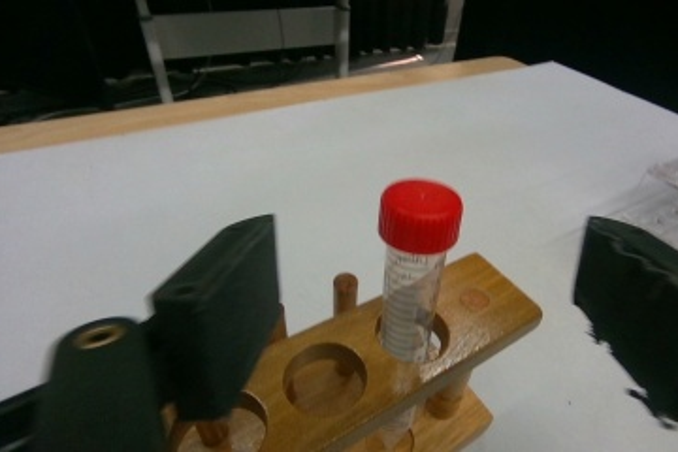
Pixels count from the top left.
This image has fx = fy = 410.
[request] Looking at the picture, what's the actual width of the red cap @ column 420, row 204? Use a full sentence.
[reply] Measured across, the red cap @ column 420, row 204 comes to 1.9 centimeters.
